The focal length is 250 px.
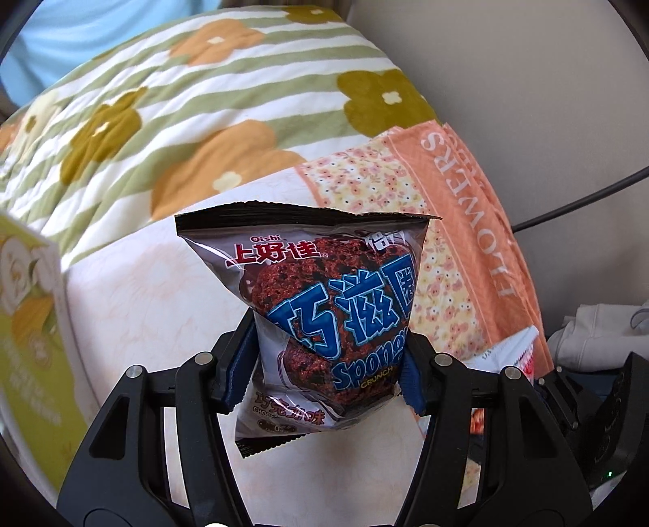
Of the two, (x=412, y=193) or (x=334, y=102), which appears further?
(x=334, y=102)

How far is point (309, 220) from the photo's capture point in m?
0.095

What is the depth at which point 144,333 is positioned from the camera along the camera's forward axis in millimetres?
161

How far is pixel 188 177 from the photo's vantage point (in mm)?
446

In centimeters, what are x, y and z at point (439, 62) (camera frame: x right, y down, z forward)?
(38.6, -63.0, 60.2)

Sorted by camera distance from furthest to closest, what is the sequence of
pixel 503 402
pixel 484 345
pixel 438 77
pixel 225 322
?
pixel 438 77 → pixel 484 345 → pixel 225 322 → pixel 503 402

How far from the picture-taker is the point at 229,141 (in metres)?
0.483

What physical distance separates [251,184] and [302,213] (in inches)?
7.06

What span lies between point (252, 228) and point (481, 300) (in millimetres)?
266

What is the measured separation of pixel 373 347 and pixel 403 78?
0.862 m

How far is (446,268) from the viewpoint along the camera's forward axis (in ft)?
0.817

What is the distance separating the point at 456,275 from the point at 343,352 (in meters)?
0.215

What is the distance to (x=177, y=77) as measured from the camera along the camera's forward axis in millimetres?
509

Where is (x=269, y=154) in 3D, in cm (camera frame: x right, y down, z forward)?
(-11.8, -20.3, 49.9)

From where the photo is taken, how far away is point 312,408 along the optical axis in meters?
0.087

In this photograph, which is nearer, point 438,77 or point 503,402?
point 503,402

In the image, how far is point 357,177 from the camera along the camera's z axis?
26.5 cm
